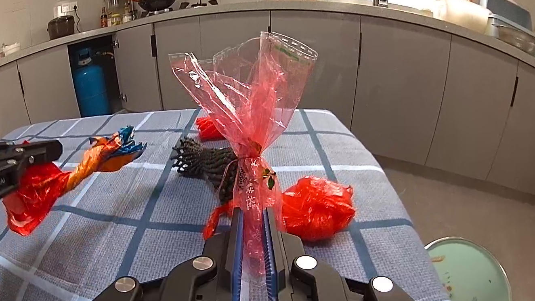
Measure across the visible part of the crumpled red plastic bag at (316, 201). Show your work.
True size ≈ 5.6 cm
Opposite edges: (314, 176), (321, 240)
Apparent size = √((321 − 314)² + (240 − 176)²) = 64 px
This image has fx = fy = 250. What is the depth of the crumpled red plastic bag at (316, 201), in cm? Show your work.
Depth = focal length × true size ÷ apparent size = 250 × 5.6 ÷ 64 = 21.9 cm
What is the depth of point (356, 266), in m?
0.18
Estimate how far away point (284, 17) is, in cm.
103.3
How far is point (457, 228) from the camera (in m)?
0.74
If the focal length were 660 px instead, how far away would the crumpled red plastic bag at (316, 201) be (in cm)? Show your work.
Depth = focal length × true size ÷ apparent size = 660 × 5.6 ÷ 64 = 57.7 cm
